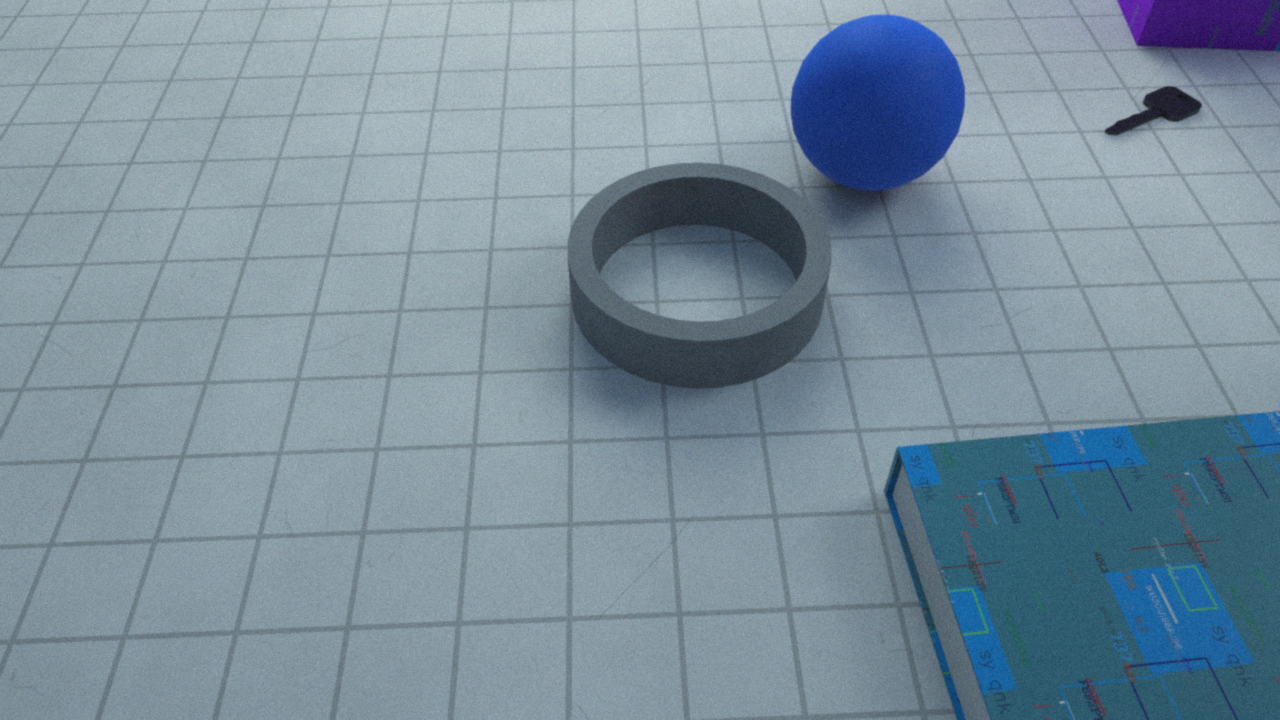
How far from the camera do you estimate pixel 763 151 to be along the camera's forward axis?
431 mm

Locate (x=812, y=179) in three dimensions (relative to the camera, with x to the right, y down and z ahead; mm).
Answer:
(72, -75, 418)

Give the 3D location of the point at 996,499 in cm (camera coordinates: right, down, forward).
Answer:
(10.1, 3.9, 28.4)

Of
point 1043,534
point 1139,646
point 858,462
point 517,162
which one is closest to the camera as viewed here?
point 1139,646

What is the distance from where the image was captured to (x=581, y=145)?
17.12 inches

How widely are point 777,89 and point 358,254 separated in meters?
0.20

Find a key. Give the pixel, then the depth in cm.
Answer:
(1159, 106), 44.4 cm

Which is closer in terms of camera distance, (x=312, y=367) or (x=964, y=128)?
(x=312, y=367)

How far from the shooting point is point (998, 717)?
0.796 ft

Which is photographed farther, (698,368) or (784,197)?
(784,197)

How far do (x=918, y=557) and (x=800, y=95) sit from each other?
184 millimetres

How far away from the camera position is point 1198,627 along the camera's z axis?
25.7 cm

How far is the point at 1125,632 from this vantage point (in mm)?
257

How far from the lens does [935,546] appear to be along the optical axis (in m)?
0.27

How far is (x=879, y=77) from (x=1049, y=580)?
0.19 metres

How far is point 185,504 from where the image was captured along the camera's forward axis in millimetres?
314

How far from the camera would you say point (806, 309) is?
337mm

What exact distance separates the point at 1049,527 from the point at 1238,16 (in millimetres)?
323
